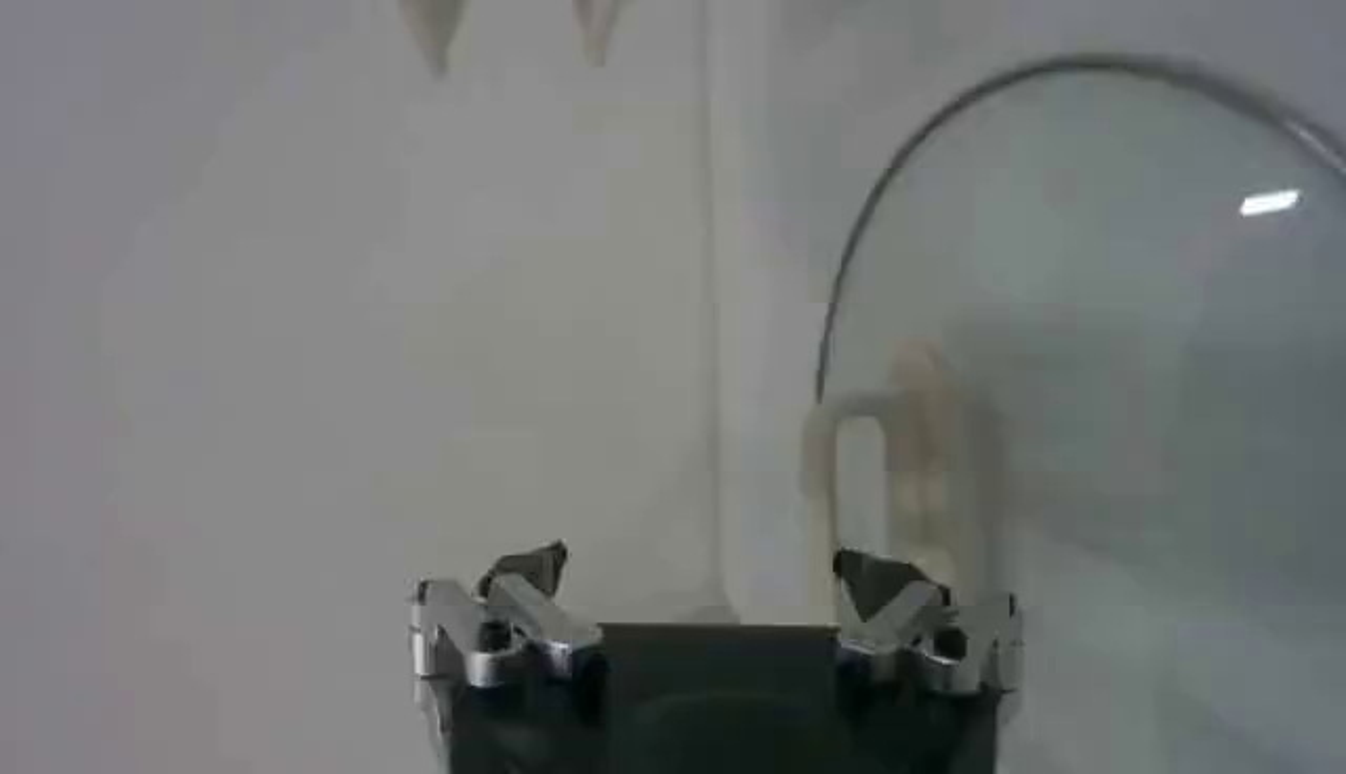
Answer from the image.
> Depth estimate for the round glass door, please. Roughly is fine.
About 19 centimetres.
